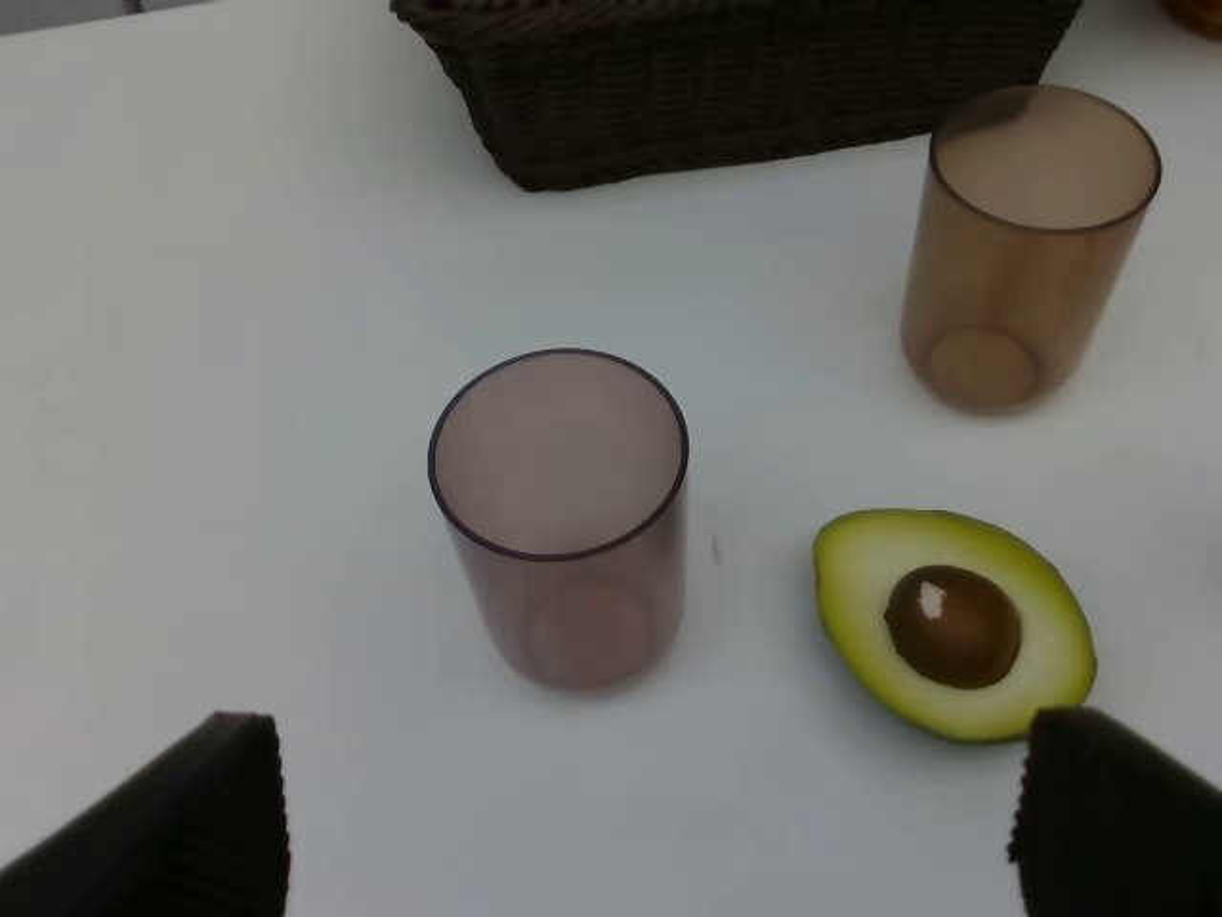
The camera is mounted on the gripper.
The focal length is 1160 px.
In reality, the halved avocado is 3.0 inches wide.
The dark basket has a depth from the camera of 18.9 inches.
